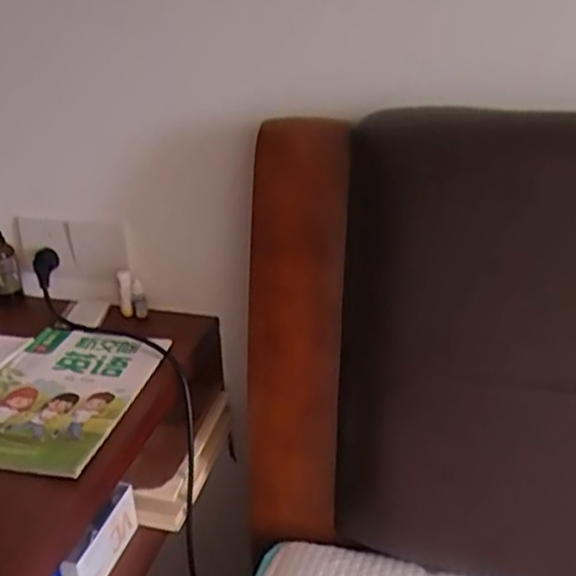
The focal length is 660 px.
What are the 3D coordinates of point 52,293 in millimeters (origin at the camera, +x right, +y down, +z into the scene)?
(-357, 9, 1005)

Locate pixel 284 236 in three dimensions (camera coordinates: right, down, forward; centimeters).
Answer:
(-0.4, -5.9, 75.2)

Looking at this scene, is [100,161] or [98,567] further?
[100,161]

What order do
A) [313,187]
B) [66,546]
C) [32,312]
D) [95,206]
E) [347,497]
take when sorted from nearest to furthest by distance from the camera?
[66,546] < [313,187] < [347,497] < [95,206] < [32,312]

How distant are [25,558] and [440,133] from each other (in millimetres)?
613

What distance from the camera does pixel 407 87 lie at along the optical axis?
68.0 centimetres

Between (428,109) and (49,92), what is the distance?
530 mm

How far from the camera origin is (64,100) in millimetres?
917

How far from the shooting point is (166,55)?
84.0cm

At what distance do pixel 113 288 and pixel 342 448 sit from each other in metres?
0.41

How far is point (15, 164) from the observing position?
958 mm

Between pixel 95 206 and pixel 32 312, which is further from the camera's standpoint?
pixel 32 312

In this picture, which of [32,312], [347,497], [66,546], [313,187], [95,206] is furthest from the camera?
[32,312]

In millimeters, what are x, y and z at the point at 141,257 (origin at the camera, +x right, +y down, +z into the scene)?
(-207, -44, 937)

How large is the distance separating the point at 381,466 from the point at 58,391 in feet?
1.32

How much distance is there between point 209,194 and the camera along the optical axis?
83.4 centimetres

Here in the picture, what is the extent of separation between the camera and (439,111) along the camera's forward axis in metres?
0.73

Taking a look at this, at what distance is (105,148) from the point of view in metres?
0.91

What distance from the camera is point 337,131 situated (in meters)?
0.71

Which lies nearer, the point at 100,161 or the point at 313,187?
the point at 313,187

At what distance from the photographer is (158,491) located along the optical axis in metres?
0.84

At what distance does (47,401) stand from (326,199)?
398 millimetres

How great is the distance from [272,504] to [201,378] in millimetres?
230
